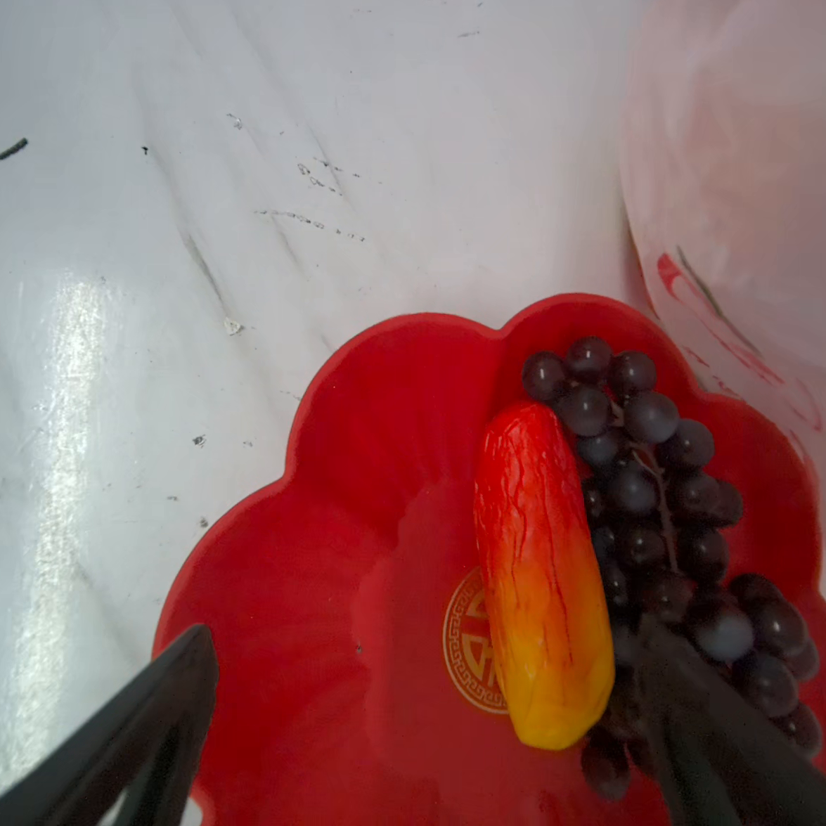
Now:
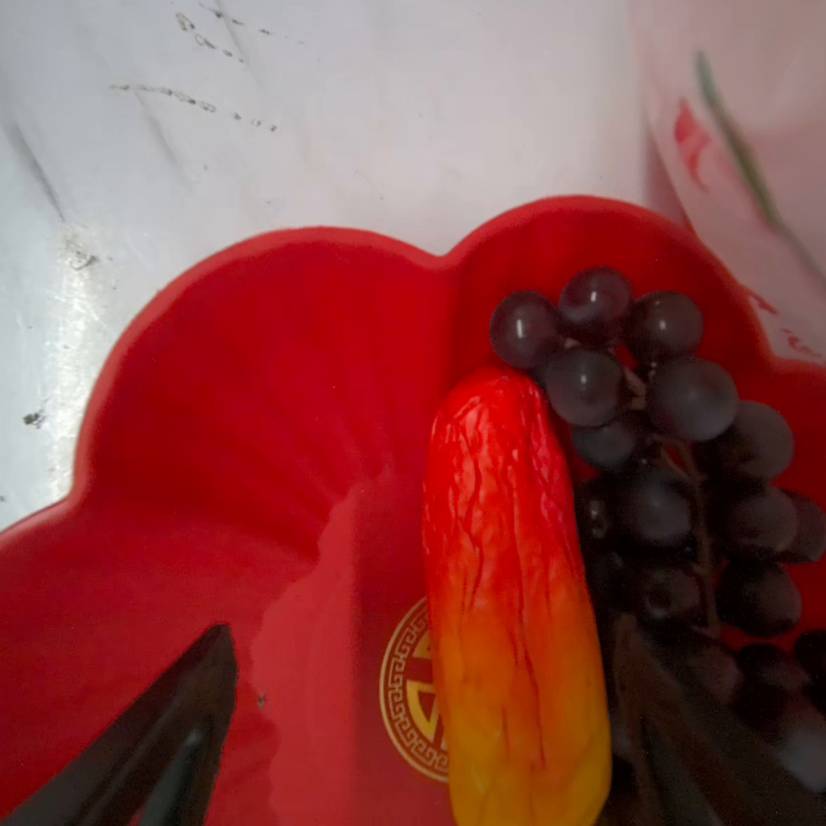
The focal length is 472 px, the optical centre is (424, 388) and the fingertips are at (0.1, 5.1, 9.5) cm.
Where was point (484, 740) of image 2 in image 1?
[531, 646]
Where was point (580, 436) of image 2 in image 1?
[583, 444]
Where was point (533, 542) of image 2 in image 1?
[557, 511]
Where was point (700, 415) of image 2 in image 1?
[657, 427]
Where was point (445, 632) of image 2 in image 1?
[501, 577]
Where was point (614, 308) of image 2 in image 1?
[601, 361]
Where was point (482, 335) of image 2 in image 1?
[516, 379]
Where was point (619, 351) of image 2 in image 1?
[605, 388]
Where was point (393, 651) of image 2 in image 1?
[452, 611]
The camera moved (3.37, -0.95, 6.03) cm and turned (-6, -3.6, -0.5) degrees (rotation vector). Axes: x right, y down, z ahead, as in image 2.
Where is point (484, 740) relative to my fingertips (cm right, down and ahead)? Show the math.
Match in image 1: (531, 646)
Lens distortion: small
With the camera's turn undone = (531, 646) rotated by (6, 3.6, 0.5) degrees = (555, 589)
Parallax in y = 589 - 740 = -151 px
Pixels from centre = 589 - 388 = 201 px
Depth = (focal length * move down - pixels from centre * move ahead) / parallax = (472 * (-0.95) - 201 * 6.03) / (-151) = (-448.4 - 1212.03) / (-151) = -1660.43 / (-151) = 11.0 cm
Right of the camera: about 1.4 cm
Down from the camera: about 7.7 cm
From the fingertips = (right, down, depth) - fingertips = (1.4, 7.7, 11.0) - (0.1, 5.1, 9.5) = (1.3, 2.6, 1.5) cm
Between the fingers? no
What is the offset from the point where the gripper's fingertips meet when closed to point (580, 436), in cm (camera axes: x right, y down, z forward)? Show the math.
Match in image 1: (583, 444)
Lens distortion: small, but non-square pixels can throw off triangulation
Estimated depth: about 11.9 cm
Right of the camera = (x - centre x) * depth / focal length = (580 - 424) * 11.9 / 472 = 3.9 cm
Down from the camera = (y - centre y) * depth / focal length = (436 - 388) * 11.9 / 472 = 1.2 cm
From the fingertips = (right, down, depth) - fingertips = (3.9, 1.2, 11.9) - (0.1, 5.1, 9.5) = (3.8, -3.9, 2.4) cm
Between the fingers? no
